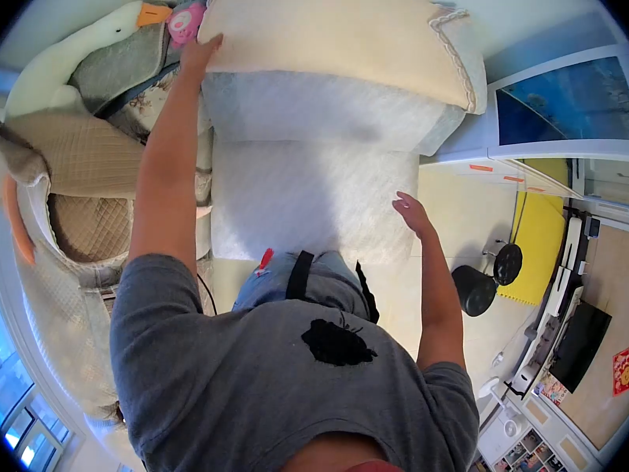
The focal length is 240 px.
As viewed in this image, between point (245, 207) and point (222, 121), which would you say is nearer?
point (222, 121)

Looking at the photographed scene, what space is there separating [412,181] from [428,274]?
626 millimetres

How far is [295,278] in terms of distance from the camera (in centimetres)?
44.4

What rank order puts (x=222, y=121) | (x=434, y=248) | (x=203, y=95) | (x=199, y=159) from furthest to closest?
(x=199, y=159) → (x=222, y=121) → (x=203, y=95) → (x=434, y=248)

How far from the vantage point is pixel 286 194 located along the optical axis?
0.912 metres

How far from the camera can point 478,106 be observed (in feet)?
1.646

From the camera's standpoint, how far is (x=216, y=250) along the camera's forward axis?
99.5 centimetres

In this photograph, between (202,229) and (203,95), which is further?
(202,229)

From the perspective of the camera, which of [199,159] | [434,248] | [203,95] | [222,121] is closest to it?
[434,248]

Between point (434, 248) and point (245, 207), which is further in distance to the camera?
point (245, 207)

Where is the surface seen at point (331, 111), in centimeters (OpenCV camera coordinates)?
(5.2, -38.5, 67.6)

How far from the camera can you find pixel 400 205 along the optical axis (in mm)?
589

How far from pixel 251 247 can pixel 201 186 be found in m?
0.329

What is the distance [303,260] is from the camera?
0.524m

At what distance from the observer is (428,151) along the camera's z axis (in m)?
0.868

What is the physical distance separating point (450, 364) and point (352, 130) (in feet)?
2.418

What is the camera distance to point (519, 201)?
1375 millimetres

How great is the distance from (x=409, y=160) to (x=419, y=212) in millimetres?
494

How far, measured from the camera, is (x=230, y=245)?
972mm

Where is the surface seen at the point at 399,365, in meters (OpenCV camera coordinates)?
(0.107, 0.164, 0.261)

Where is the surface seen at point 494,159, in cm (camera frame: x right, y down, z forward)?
(69.1, -29.3, 69.7)

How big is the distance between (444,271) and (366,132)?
0.549 meters

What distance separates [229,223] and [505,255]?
5.809ft
